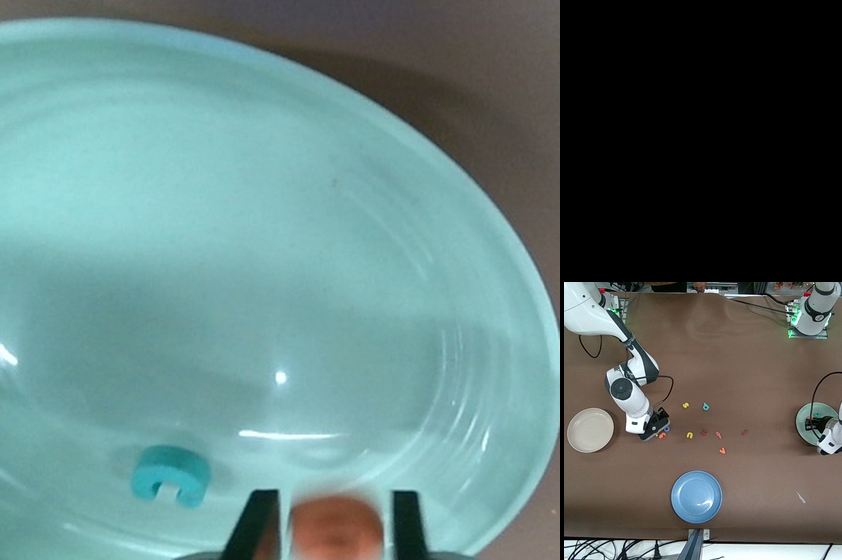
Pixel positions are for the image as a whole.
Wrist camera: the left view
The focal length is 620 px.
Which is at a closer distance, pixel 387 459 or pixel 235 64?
pixel 235 64

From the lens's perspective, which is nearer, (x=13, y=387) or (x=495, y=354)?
(x=495, y=354)

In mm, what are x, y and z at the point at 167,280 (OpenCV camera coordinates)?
(-29, 0, 165)

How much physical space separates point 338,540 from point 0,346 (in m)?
0.11

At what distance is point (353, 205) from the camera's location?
144mm

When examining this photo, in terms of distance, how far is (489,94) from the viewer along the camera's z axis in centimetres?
13.3

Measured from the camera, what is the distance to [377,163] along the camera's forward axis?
13.4 centimetres

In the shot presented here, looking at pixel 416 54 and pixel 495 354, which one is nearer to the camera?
pixel 416 54

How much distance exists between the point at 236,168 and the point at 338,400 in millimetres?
75

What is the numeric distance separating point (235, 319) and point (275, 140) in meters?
0.05

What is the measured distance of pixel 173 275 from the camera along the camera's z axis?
0.538ft

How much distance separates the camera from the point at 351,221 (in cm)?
14.7

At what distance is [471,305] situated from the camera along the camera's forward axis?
150 mm

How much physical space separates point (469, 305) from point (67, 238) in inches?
4.02

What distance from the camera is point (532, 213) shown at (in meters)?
0.15

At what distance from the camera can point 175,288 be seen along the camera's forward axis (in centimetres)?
16.6

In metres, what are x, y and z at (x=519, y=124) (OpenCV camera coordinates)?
(0.055, -0.036, 0.135)

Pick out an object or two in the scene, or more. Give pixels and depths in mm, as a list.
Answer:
- green plate (177, 222): 155 mm
